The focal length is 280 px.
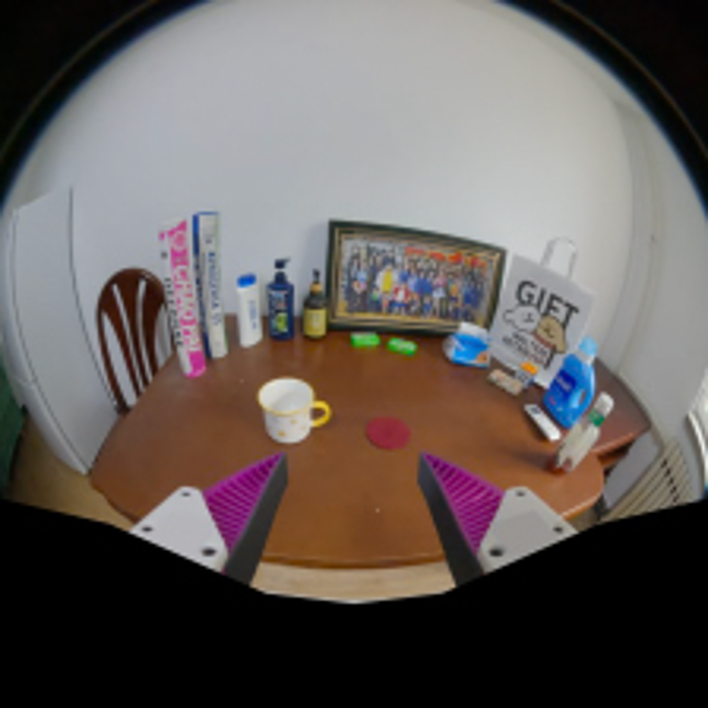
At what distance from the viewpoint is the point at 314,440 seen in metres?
0.50

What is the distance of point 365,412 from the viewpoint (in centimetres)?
58.3

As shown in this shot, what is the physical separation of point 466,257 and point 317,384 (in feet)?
2.06

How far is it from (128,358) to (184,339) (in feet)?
1.67

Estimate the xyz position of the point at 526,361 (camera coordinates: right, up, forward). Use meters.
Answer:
(0.524, -0.029, 0.733)

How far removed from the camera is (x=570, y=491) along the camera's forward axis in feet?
1.29

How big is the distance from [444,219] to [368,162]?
308 millimetres

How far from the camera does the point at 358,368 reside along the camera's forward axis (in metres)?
0.72

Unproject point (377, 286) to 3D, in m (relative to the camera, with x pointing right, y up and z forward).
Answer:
(0.068, 0.207, 0.842)

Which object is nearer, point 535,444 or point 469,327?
point 535,444

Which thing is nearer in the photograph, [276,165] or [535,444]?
[535,444]

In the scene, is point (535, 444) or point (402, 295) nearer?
point (535, 444)

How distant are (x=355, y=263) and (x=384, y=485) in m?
0.63

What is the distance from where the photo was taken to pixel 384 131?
638mm

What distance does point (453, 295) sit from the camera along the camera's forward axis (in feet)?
2.85

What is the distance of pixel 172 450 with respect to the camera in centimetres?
41.8

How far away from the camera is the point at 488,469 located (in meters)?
0.47

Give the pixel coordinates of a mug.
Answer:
(289, 406)
